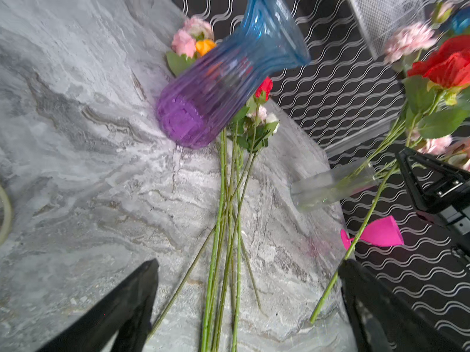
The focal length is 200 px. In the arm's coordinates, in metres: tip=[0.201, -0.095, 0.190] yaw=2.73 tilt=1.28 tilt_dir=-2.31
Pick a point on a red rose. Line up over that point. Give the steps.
Red rose: pixel (464, 57)
Spot straight below the gripper: (112, 307)
Gap right in the image: about 0.166 m
Gap up in the image: about 0.205 m
Image right, in the arm's axes = (cos(yaw), sin(yaw)) = (cos(2.73), sin(2.73)) = (-0.916, 0.400)
Image up, in the arm's axes = (-sin(yaw), cos(yaw)) = (-0.400, -0.916)
Move = gap right * image right + gap up * image up = 0.166 * (-0.916, 0.400) + 0.205 * (-0.400, -0.916) = (-0.234, -0.121) m
New position = tip + move = (0.201, -0.095) + (-0.234, -0.121) = (-0.033, -0.216) m
Length of the move = sqrt((-0.234)^2 + (-0.121)^2) = 0.263 m
Lined up to begin with (within 0.02 m)? 0.263 >= 0.02, so no
